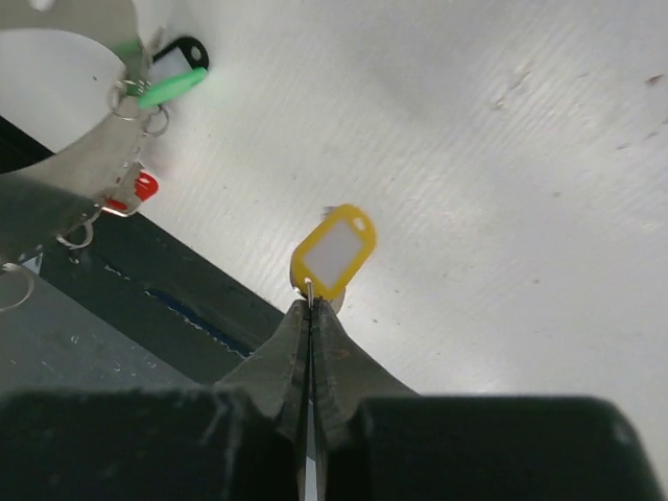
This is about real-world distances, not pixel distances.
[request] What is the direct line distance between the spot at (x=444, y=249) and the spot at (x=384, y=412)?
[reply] 23.6 centimetres.
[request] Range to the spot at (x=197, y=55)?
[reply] 23.7 centimetres.
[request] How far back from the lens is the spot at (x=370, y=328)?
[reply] 30.4 centimetres.
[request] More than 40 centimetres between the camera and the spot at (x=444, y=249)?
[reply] No.
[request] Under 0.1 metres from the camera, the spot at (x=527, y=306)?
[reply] No.
